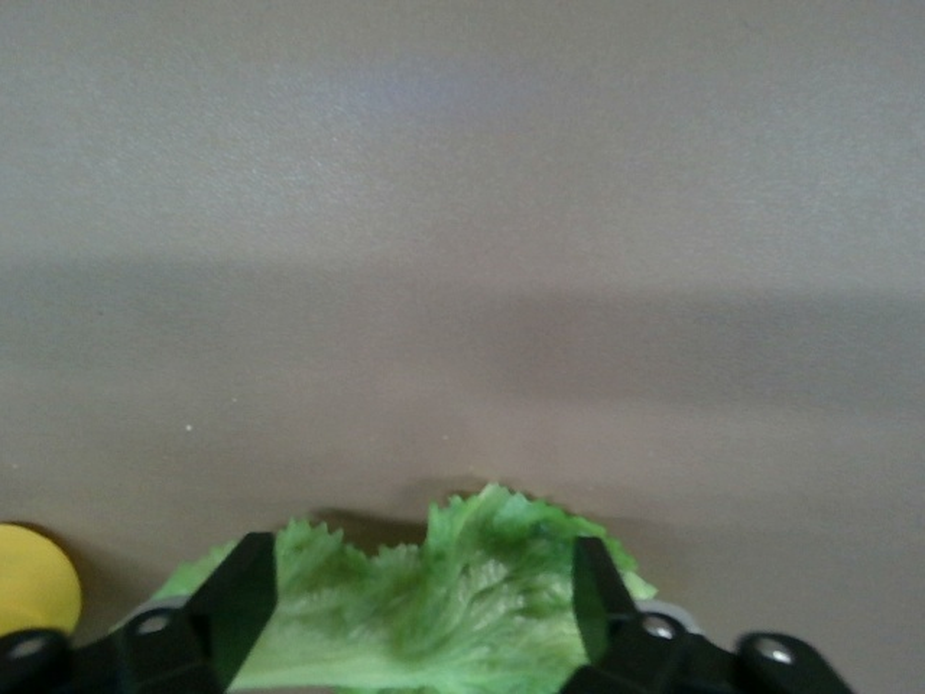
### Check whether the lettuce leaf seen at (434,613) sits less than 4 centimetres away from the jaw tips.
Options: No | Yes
Yes

